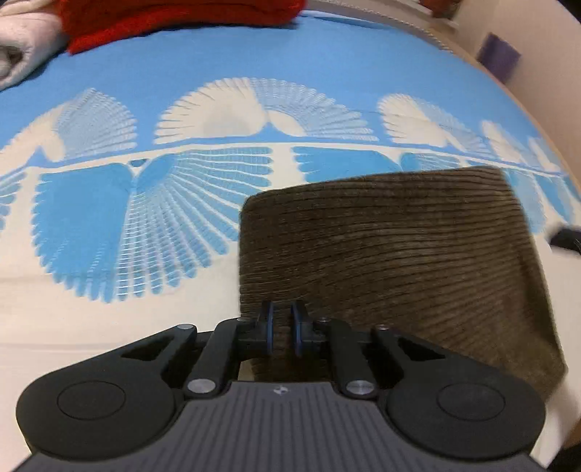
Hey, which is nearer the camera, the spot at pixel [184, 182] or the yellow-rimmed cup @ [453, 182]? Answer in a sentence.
I don't see any yellow-rimmed cup in this image.
